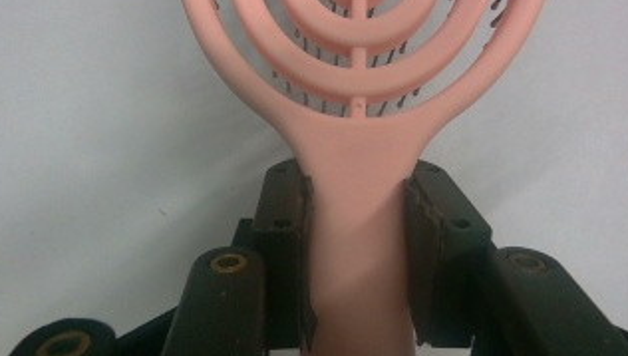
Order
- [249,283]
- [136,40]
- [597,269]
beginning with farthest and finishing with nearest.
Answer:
[136,40]
[597,269]
[249,283]

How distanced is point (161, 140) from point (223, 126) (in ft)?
0.071

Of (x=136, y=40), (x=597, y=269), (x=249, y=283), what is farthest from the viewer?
(x=136, y=40)

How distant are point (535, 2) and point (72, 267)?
14.9 cm

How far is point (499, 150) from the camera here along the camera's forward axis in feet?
0.473

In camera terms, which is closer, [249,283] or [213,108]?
[249,283]

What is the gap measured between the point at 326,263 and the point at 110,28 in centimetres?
12.8

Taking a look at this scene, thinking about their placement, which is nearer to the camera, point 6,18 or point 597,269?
point 597,269

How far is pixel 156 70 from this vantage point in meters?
0.155

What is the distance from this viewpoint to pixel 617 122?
14.5 cm

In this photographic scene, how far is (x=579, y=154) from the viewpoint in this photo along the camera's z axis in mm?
143

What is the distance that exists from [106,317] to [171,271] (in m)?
0.024

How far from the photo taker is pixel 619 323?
130 mm

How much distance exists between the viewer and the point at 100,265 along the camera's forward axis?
13.8 cm

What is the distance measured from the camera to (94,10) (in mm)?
161

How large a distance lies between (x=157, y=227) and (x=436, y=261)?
9.9cm

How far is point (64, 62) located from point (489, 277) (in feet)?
0.521

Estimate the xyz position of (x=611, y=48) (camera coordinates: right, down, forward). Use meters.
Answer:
(0.105, -0.046, 0.152)

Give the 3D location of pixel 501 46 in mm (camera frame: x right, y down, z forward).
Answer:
(40, -28, 91)

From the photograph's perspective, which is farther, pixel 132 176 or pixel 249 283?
pixel 132 176

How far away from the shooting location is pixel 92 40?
6.23 inches

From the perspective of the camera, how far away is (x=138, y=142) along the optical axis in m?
0.148

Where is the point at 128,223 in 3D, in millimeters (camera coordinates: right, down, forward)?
(-61, 15, 142)
